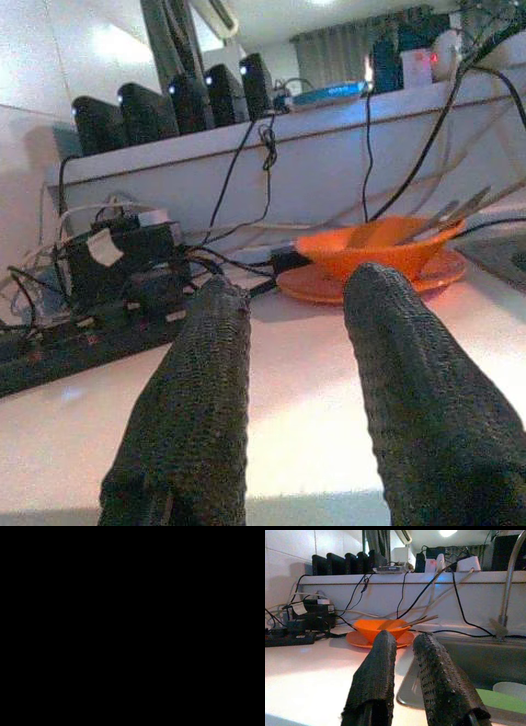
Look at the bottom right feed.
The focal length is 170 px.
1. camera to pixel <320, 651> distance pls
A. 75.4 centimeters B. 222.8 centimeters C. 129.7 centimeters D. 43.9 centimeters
D.
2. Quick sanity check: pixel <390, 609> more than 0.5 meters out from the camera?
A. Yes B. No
A.
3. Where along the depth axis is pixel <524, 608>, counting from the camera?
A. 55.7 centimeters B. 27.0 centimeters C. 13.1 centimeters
A.
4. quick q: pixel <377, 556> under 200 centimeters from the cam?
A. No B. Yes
B.
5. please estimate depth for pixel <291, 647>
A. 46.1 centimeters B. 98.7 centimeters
A.
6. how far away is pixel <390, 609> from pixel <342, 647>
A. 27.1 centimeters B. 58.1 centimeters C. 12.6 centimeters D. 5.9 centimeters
A.
